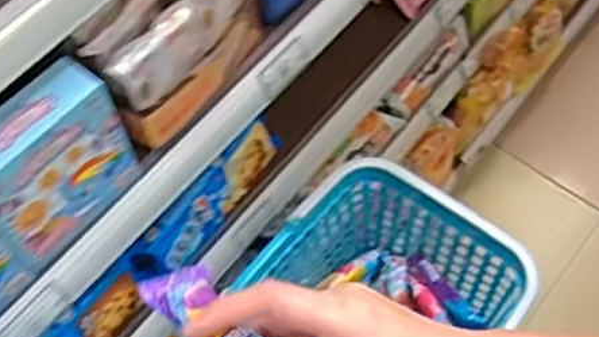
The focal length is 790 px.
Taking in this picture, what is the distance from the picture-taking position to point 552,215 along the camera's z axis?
1.73 m

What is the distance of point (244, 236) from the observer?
36.94 inches

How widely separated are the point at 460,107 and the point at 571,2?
0.48 metres

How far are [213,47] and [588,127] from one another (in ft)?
4.25

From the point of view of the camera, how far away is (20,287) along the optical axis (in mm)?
657

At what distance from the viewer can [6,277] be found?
634 mm

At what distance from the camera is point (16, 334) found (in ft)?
2.15

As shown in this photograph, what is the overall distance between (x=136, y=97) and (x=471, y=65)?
2.763 feet

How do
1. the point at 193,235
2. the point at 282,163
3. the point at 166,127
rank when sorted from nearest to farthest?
the point at 166,127
the point at 193,235
the point at 282,163

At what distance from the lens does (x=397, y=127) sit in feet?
4.02

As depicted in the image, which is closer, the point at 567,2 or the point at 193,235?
the point at 193,235

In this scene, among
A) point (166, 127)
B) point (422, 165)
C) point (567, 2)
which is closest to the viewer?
point (166, 127)

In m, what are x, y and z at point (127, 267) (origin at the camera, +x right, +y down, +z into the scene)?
(-0.178, 0.104, 0.837)

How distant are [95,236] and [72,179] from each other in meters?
0.08

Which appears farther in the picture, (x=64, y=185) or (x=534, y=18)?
(x=534, y=18)

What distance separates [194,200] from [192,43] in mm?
236

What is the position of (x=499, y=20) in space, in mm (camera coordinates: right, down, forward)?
(354, -260, 1377)

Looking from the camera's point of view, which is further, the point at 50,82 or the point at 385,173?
the point at 385,173

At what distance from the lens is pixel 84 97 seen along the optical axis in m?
0.58

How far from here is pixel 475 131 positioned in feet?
4.63

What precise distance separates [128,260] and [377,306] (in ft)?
1.66

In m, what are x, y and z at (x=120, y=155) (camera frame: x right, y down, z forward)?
(-0.145, -0.010, 0.662)

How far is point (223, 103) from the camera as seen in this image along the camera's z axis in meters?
0.75
